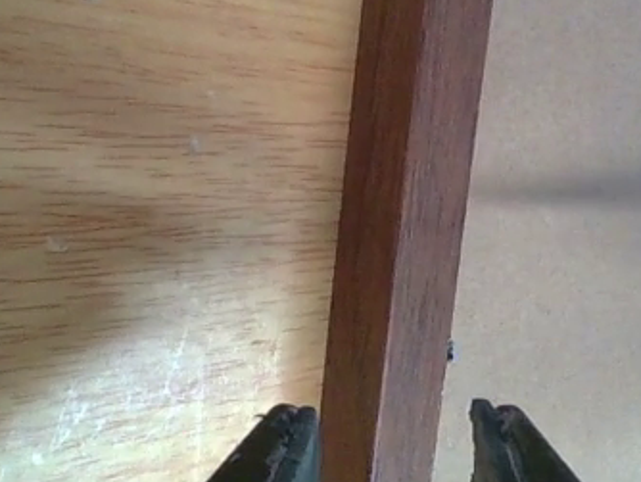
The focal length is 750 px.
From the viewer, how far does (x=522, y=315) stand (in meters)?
0.158

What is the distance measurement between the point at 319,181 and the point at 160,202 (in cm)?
2.8

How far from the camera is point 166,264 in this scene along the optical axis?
0.114 m

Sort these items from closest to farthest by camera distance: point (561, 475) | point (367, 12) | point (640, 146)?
point (561, 475)
point (367, 12)
point (640, 146)

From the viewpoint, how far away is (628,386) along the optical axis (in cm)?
18.7

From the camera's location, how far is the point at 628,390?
0.188m

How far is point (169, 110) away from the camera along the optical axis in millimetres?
108

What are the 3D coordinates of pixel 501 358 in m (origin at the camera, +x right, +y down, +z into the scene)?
(0.038, 0.025, 0.158)

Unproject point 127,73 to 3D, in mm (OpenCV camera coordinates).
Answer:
(-26, -23, 103)

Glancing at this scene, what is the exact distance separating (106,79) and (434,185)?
0.175ft

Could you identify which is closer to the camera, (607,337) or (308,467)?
(308,467)

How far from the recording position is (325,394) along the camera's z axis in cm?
13.7

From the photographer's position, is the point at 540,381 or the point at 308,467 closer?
the point at 308,467

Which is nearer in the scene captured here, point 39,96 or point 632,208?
point 39,96

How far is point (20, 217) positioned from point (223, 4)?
0.040m

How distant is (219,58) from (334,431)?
0.219 ft

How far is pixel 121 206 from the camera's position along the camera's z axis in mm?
108

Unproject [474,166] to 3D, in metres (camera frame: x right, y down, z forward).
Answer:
(0.029, -0.014, 0.139)

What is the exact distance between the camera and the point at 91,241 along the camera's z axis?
4.20 inches

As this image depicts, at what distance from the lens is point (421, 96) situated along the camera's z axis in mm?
117

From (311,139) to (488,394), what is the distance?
71 millimetres

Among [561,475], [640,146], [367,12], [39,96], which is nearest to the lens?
[561,475]
